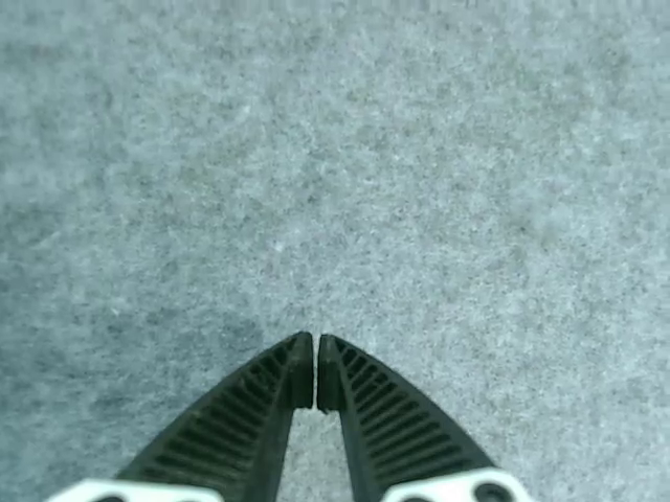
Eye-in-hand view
the spot at (248, 466) depth from viewpoint ... 3.3 inches
distance from camera to the spot at (437, 169) ... 6.9 inches
the spot at (259, 185) or the spot at (653, 310) in front ... the spot at (259, 185)
the spot at (389, 342) camera range ... 6.2 inches
depth to the spot at (281, 247) ... 6.2 inches
the spot at (218, 334) z-depth ... 5.8 inches
